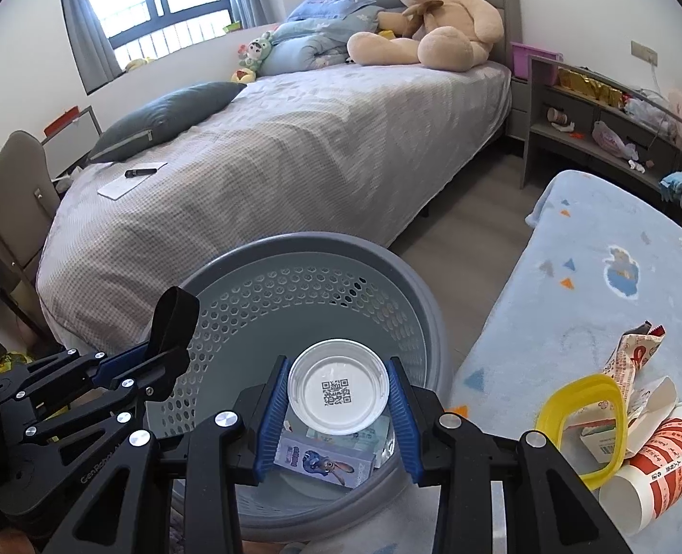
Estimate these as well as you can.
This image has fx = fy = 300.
Between the spot at column 316, row 290 and the spot at column 302, row 198, the one more in the foreground is the spot at column 316, row 290.
The spot at column 481, row 93 is at a depth of 871 millimeters.
The z-distance from the camera to the spot at column 160, row 306 is 162 millimeters.
The nearer to the camera, of the spot at column 268, row 62 and the spot at column 337, row 420, is the spot at column 337, row 420.
From where the picture was taken, the spot at column 161, row 364 is about 138 millimeters away.
